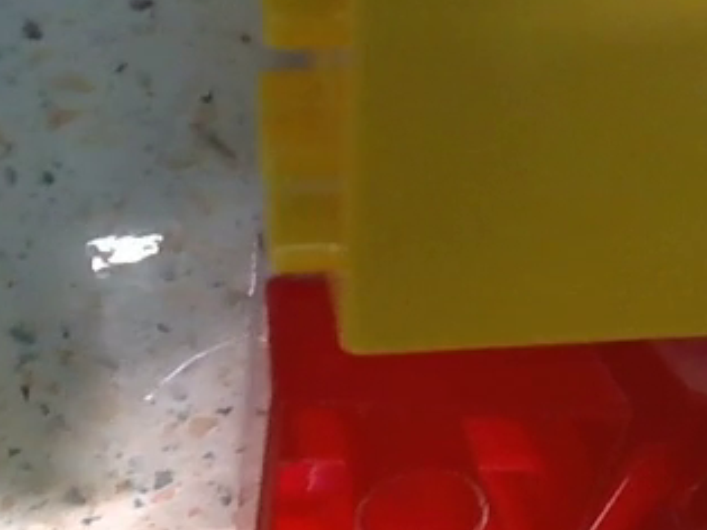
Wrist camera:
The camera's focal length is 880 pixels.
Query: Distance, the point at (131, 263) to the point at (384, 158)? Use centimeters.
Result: 4.3 centimetres.
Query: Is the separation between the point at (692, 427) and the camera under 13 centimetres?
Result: Yes.
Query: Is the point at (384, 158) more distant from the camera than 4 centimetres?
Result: Yes.
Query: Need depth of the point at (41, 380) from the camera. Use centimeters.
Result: 9.4 centimetres.
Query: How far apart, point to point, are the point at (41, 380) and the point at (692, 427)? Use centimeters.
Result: 6.7 centimetres.
